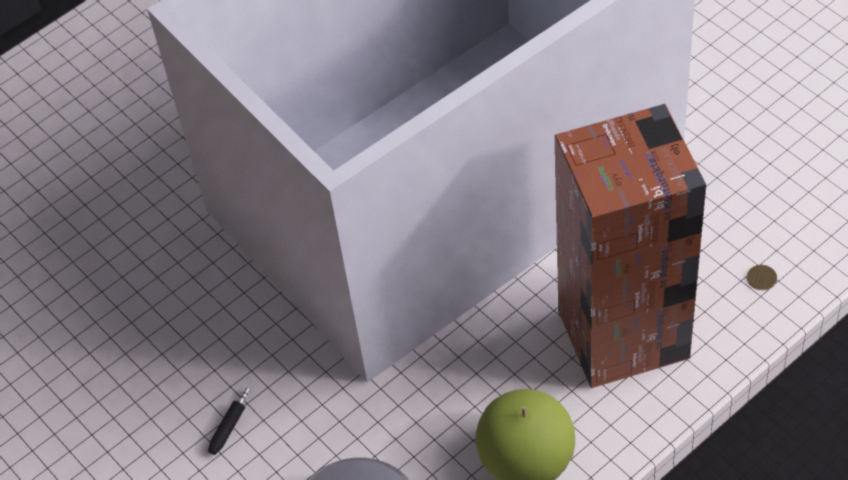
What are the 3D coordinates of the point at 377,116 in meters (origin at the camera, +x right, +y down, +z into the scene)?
(-0.036, -0.096, 1.342)

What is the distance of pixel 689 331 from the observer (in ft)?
3.828

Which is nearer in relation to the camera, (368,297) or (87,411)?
(368,297)

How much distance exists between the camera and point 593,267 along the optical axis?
1.071 m

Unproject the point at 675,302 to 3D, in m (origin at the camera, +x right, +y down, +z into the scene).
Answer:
(0.164, 0.041, 1.132)

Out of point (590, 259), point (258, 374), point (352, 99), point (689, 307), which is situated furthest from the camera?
point (352, 99)

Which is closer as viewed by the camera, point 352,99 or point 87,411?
point 87,411

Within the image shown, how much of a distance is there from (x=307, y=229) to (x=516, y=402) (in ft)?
0.574

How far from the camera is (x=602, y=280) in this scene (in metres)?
1.086

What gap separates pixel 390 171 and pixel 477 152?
76 mm

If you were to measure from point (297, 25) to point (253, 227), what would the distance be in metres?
0.145

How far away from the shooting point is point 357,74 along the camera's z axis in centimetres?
130.0

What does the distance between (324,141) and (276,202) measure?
0.654 ft

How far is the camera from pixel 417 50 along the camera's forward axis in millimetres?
1331

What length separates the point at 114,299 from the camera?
126.3cm

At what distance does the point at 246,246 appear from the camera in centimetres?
126.7

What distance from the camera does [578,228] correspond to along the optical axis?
107.5 centimetres
